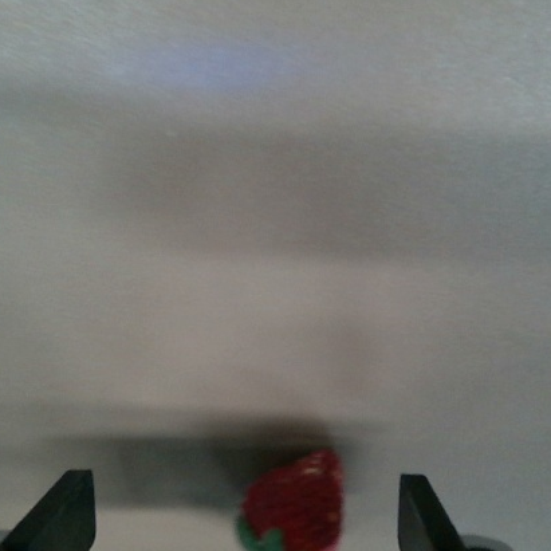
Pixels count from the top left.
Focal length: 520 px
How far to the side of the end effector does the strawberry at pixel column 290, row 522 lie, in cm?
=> right: 1.2
